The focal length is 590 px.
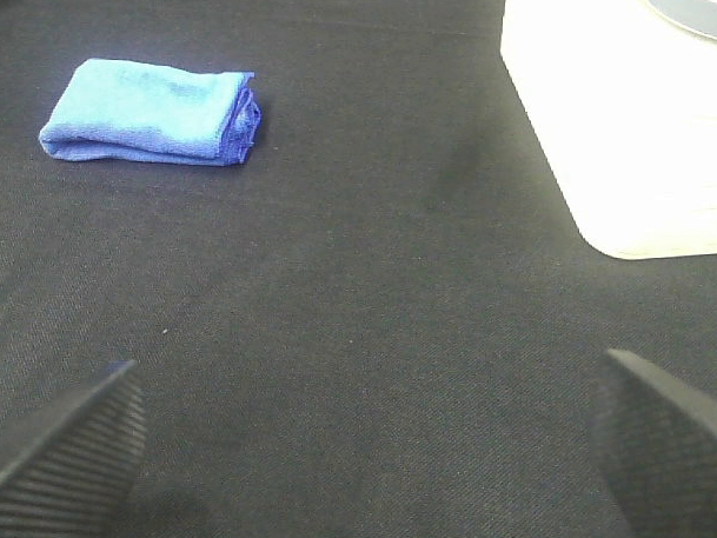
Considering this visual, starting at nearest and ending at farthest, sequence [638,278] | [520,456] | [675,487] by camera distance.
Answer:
[675,487]
[520,456]
[638,278]

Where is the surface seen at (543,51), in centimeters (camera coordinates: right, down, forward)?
(15.6, -18.4, 49.3)

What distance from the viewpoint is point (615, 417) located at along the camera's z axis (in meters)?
0.111

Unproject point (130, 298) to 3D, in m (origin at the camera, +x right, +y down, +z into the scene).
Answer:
(-0.167, 0.021, 0.435)

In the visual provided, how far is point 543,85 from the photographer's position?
507mm

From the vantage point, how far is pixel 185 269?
1.481 ft

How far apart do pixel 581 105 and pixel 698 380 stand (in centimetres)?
20.9

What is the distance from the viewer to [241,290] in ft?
1.444

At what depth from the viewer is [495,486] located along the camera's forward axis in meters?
0.358

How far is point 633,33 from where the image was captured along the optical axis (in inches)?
13.55

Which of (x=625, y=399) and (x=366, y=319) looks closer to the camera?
(x=625, y=399)

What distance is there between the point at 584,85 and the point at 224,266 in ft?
0.978

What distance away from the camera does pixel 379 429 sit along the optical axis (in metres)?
0.378

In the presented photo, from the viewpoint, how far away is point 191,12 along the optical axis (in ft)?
2.185

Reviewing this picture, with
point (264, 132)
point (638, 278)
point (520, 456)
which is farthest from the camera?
point (264, 132)

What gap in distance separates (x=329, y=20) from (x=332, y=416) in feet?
1.527

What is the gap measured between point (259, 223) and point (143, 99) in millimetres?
166

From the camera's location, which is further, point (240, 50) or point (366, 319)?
point (240, 50)

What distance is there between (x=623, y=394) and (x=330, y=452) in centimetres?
28.6

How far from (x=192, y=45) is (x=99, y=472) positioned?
23.91 inches

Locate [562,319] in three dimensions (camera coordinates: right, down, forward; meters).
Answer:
(0.147, 0.036, 0.426)

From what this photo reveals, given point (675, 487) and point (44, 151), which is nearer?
point (675, 487)

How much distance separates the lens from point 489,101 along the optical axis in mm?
573
